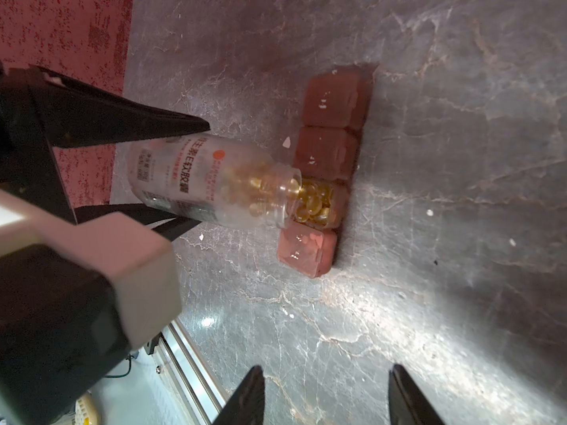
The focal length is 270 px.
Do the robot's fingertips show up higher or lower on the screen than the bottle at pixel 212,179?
lower
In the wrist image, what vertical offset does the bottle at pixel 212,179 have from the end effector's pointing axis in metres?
0.046 up
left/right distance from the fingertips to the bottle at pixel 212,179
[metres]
0.057 left
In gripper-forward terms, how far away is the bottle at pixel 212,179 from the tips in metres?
0.078
